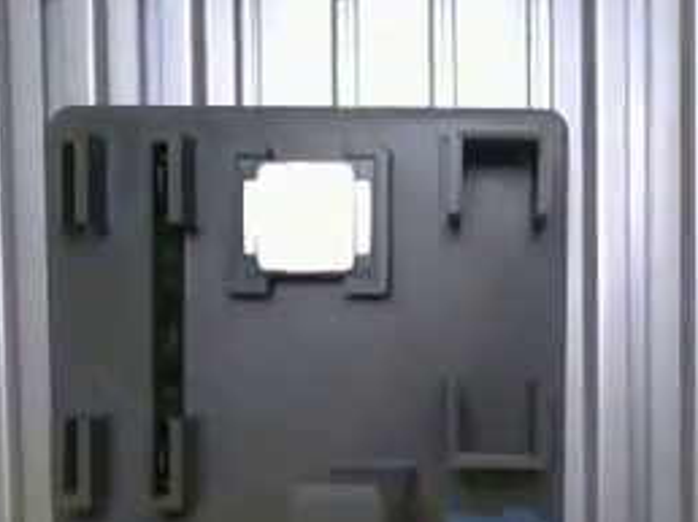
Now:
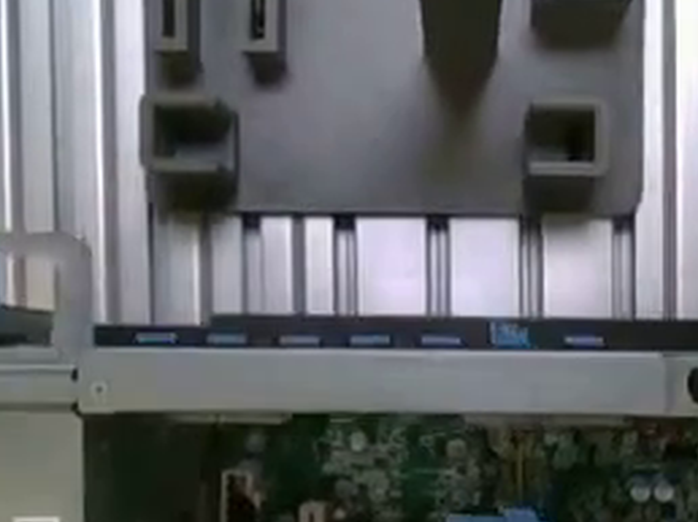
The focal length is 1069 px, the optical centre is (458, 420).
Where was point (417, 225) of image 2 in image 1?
out of view
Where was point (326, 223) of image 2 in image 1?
out of view
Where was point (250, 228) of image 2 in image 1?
out of view
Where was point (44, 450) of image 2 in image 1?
out of view
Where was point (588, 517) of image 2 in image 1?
out of view
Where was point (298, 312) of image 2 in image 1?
out of view
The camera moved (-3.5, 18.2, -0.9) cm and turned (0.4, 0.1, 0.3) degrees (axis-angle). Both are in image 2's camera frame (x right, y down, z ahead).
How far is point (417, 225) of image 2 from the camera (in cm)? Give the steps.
Same point in image 1: out of view, so can't triangulate
Depth by eye ≈ 44.9 cm
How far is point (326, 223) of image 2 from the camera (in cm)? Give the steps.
Same point in image 1: out of view, so can't triangulate
Depth by eye ≈ 44.8 cm
